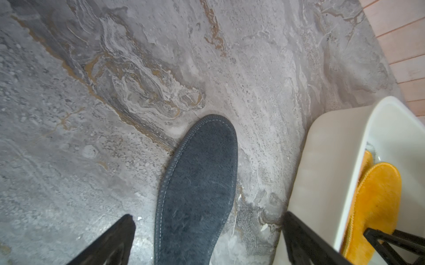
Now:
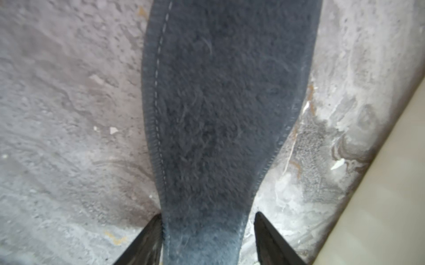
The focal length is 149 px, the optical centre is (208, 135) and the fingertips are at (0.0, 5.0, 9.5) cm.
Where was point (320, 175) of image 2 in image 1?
[255, 235]
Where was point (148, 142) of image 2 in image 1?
[155, 225]
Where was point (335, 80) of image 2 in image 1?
[252, 183]
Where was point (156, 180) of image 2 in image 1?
[155, 247]
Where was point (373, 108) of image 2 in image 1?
[276, 194]
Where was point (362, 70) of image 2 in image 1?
[265, 177]
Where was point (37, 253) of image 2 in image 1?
out of view
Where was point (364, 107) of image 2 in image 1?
[271, 194]
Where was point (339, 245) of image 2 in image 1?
out of view
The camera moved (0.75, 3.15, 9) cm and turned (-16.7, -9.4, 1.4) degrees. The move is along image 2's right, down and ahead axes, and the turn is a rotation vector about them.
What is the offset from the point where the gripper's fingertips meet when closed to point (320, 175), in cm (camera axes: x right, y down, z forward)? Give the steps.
In image 1: (255, 235)
Lens distortion: small
Without the rotation = (255, 235) rotated by (16.7, 9.4, -1.4) degrees = (277, 184)
Shift in x = 277 - 320 = -43 px
Pixels from centre = 277 - 208 = 69 px
Depth = (focal length * move right - pixels from centre * move ahead) / shift = (149 * 0.75 - 69 * 9) / (-43) = (111.75 - 621) / (-43) = -509.25 / (-43) = 11.8 cm
Right of the camera ≈ 8.9 cm
Down from the camera ≈ 3.0 cm
Offset = (right, down, depth) - fingertips = (8.9, 3.0, 11.8) - (0.0, 5.0, 9.5) = (8.9, -2.0, 2.3) cm
Would closing now pinch that exact spot? no
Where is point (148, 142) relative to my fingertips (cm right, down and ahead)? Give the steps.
In image 1: (155, 225)
Lens distortion: small
Without the rotation = (155, 225) rotated by (16.7, 9.4, -1.4) degrees = (187, 172)
Shift in x = 187 - 148 = 39 px
Pixels from centre = 187 - 208 = -21 px
Depth = (focal length * move right - pixels from centre * move ahead) / shift = (149 * 0.75 - (-21) * 9) / 39 = (111.75 - (-189)) / 39 = 300.75 / 39 = 7.7 cm
Right of the camera = (x - centre x) * depth / focal length = (148 - 208) * 7.7 / 149 = -3.1 cm
Down from the camera = (y - centre y) * depth / focal length = (142 - 135) * 7.7 / 149 = 0.4 cm
Offset = (right, down, depth) - fingertips = (-3.1, 0.4, 7.7) - (0.0, 5.0, 9.5) = (-3.1, -4.6, -1.8) cm
Would closing now pinch that exact spot? no
